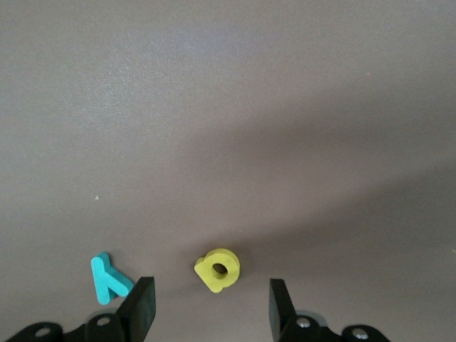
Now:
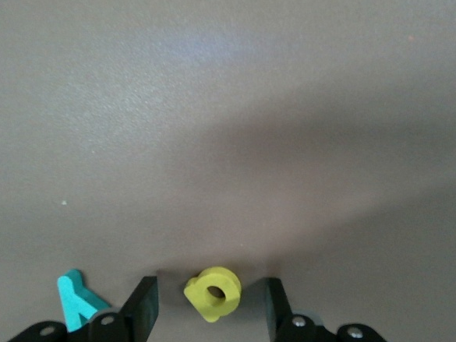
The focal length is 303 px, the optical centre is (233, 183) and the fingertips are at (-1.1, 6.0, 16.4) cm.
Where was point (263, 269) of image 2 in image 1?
[261, 247]
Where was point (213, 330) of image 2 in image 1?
[217, 298]
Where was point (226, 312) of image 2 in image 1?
[228, 284]
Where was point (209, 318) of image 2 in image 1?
[214, 289]
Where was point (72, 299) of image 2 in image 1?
[103, 275]
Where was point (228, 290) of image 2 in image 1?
[229, 266]
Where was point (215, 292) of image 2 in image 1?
[219, 268]
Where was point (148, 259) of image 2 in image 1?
[165, 242]
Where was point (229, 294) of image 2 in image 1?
[231, 270]
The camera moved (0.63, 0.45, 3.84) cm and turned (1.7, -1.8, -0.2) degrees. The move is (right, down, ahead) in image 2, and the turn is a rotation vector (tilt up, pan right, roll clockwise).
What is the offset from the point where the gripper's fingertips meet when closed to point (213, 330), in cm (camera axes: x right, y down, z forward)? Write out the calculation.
Same point in image 1: (217, 298)
Lens distortion: small
Corrected for the turn = (217, 298) rotated by (-1.7, 1.8, 0.2) degrees = (226, 308)
Shift in y = 308 - 330 = -22 px
Pixels from centre = 308 - 183 = 125 px
Depth = (focal length * move down - pixels from centre * move ahead) / shift = (303 * 0.45 - 125 * 3.84) / (-22) = (136.35 - 480) / (-22) = -343.65 / (-22) = 15.6 cm
Right of the camera = (x - centre x) * depth / focal length = (213 - 233) * 15.6 / 303 = -1.0 cm
Down from the camera = (y - centre y) * depth / focal length = (330 - 183) * 15.6 / 303 = 7.6 cm
From the fingertips = (right, down, depth) - fingertips = (-1.0, 7.6, 15.6) - (-1.1, 6.0, 16.4) = (0.1, 1.6, -0.8) cm
Would closing now pinch that exact spot? maybe
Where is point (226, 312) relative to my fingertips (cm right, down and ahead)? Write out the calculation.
Same point in image 1: (228, 284)
Lens distortion: small
Corrected for the turn = (228, 284) rotated by (-1.7, 1.8, 0.2) degrees = (237, 294)
Shift in y = 294 - 312 = -18 px
Pixels from centre = 294 - 183 = 111 px
Depth = (focal length * move down - pixels from centre * move ahead) / shift = (303 * 0.45 - 111 * 3.84) / (-18) = (136.35 - 426.24) / (-18) = -289.89 / (-18) = 16.1 cm
Right of the camera = (x - centre x) * depth / focal length = (226 - 233) * 16.1 / 303 = -0.4 cm
Down from the camera = (y - centre y) * depth / focal length = (312 - 183) * 16.1 / 303 = 6.9 cm
From the fingertips = (right, down, depth) - fingertips = (-0.4, 6.9, 16.1) - (-1.1, 6.0, 16.4) = (0.7, 0.9, -0.3) cm
Would closing now pinch that exact spot? yes
